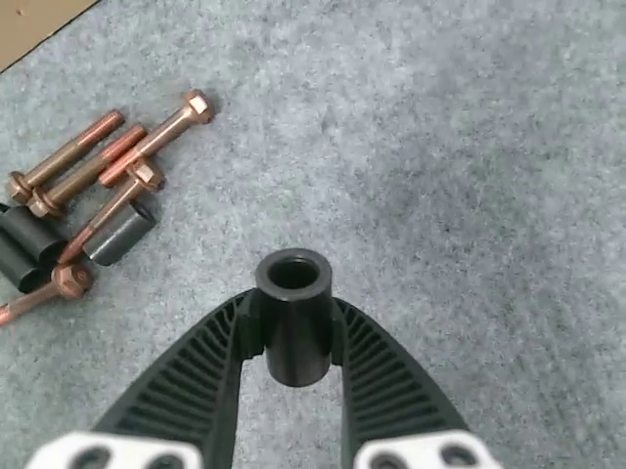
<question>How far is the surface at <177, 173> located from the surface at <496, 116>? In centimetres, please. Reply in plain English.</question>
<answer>The distance from the surface at <177, 173> to the surface at <496, 116> is 17 centimetres.</answer>
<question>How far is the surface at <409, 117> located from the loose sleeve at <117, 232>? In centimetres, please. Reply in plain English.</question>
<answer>The distance from the surface at <409, 117> to the loose sleeve at <117, 232> is 16 centimetres.</answer>
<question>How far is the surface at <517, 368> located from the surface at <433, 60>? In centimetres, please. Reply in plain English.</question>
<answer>The distance from the surface at <517, 368> to the surface at <433, 60> is 15 centimetres.</answer>
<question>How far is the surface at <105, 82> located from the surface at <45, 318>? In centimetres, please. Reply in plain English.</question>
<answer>The distance from the surface at <105, 82> to the surface at <45, 318> is 14 centimetres.</answer>
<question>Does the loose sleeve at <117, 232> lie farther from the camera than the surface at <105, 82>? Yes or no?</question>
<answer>No.</answer>
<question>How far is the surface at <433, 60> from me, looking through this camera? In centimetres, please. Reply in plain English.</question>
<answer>The surface at <433, 60> is at a depth of 23 centimetres.</answer>
